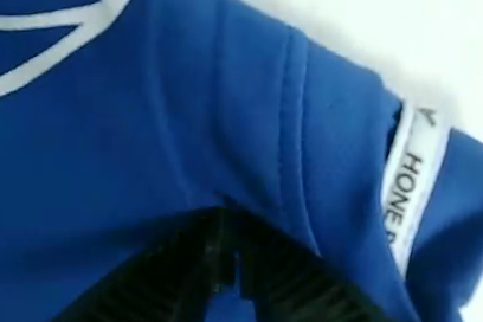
The maximum extent of the small white tag seen at x=418, y=152 is roughly 33 mm.
Looking through the camera, the small white tag seen at x=418, y=152 is about 122 mm away.
